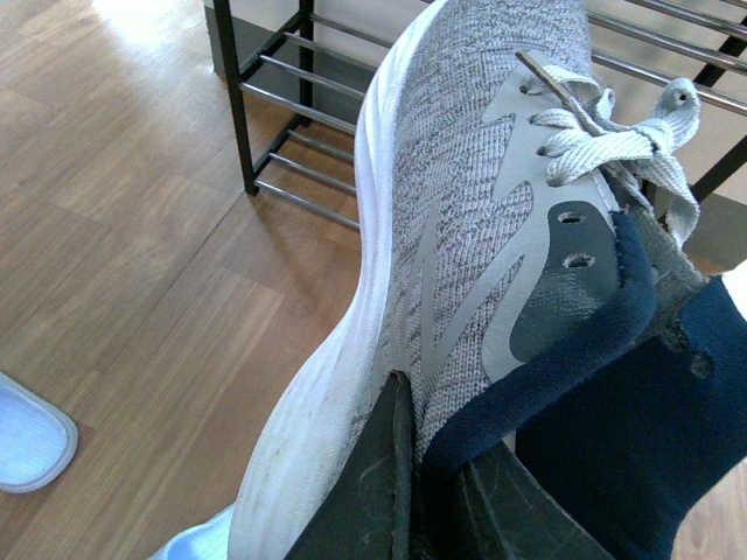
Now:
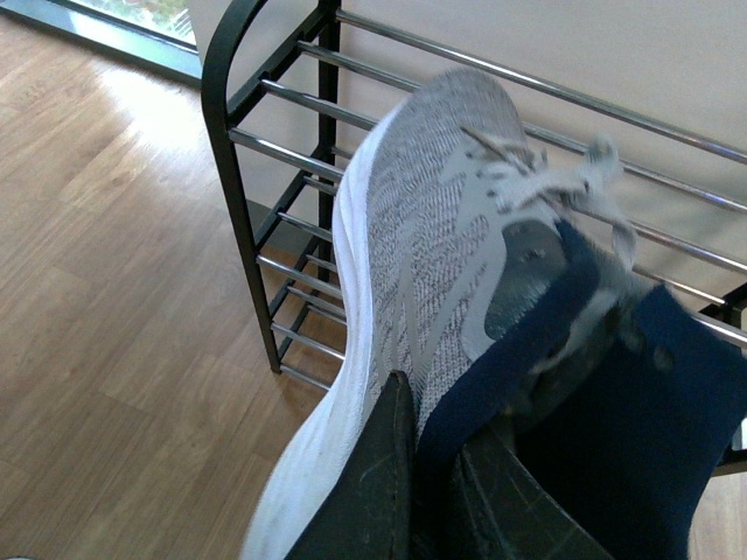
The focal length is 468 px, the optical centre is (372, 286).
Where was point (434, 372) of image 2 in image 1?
moved
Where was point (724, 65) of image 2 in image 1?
out of view
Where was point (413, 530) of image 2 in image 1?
on the gripper
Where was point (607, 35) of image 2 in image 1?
out of view
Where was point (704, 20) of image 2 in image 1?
out of view
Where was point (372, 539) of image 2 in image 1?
on the gripper
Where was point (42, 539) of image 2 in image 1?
out of view
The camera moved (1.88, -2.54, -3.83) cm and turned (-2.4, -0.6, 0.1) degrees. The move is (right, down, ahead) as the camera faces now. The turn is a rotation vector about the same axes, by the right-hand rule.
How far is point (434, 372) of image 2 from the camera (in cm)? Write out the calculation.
Same point in image 1: it moved, so can't triangulate
Depth ≈ 8.9 cm
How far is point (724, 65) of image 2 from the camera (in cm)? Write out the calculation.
Same point in image 1: out of view, so can't triangulate
Depth ≈ 32.0 cm
